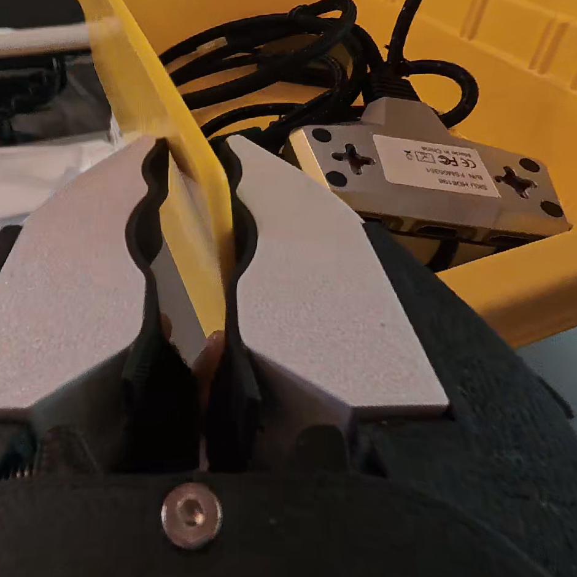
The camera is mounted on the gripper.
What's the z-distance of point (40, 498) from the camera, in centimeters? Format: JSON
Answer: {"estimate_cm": 5}
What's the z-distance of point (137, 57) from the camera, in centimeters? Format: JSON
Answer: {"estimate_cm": 13}
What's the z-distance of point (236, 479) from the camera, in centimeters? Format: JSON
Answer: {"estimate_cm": 6}
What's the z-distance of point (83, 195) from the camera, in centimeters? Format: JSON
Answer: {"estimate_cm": 9}
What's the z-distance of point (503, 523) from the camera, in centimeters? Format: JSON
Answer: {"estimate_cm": 6}
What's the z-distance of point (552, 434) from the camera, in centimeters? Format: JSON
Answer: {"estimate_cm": 7}
